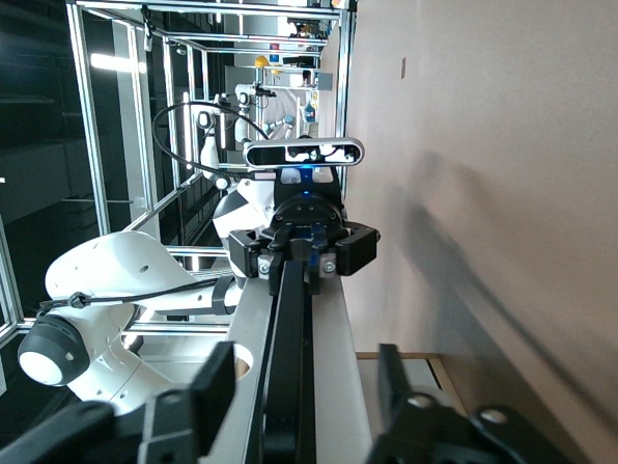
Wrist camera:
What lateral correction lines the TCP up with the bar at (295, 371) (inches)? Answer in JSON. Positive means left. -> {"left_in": 0.3}
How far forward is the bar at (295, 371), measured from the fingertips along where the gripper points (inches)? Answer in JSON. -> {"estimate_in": 0.8}
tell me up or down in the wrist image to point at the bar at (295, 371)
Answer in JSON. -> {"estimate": "down"}
